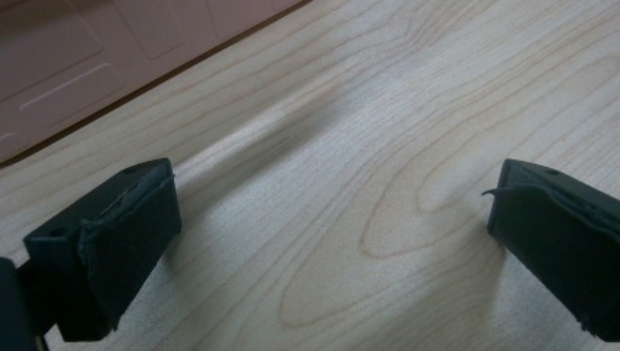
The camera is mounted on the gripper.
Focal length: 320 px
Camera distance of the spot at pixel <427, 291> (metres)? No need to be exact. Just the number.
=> 0.09
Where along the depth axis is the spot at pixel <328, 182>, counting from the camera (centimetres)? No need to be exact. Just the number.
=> 10
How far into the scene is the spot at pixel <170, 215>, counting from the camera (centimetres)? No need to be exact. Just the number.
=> 8
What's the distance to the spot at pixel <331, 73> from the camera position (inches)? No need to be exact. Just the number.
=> 5
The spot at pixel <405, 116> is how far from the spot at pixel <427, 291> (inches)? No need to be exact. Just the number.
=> 2
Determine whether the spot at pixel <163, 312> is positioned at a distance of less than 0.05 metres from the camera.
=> Nope
